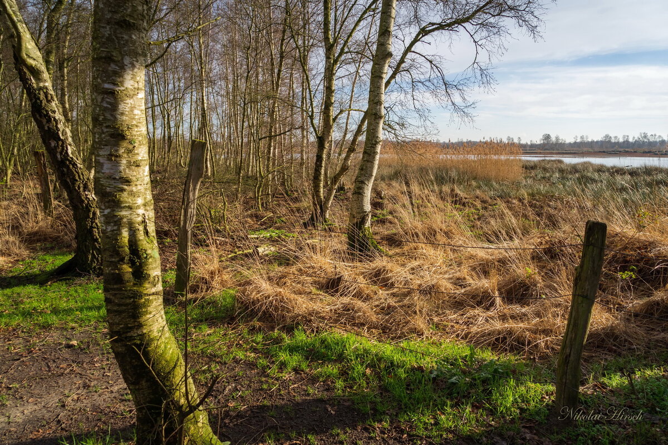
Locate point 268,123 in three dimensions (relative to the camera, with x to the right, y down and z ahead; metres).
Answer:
(-1.93, -2.90, 10.47)

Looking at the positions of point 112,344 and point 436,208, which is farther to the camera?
point 436,208

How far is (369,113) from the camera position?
5668 mm

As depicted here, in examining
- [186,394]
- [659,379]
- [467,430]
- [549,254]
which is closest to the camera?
[186,394]

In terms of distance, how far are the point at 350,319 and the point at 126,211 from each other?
9.68ft

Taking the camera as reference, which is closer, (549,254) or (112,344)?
(112,344)

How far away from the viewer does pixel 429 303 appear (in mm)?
4441

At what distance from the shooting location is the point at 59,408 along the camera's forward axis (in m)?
2.76

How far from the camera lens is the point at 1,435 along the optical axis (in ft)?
8.06

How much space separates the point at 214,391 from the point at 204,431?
40.7 inches

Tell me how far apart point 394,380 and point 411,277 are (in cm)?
200

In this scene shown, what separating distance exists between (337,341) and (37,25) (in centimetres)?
1388

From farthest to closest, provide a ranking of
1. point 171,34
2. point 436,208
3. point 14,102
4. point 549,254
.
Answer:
point 171,34 > point 14,102 > point 436,208 > point 549,254

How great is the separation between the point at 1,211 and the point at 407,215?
834 centimetres

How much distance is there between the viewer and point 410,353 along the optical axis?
11.4 ft

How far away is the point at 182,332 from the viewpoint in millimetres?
3863

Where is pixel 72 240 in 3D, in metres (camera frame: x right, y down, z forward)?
(-5.16, 0.35, 7.06)

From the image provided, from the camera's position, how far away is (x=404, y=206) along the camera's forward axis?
381 inches

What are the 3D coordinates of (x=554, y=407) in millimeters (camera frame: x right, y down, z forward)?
(1619, 1357, 2627)

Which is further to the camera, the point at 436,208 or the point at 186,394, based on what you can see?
the point at 436,208

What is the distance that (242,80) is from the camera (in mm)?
16469

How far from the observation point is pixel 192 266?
16.8 feet

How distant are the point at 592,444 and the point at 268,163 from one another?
9.88m
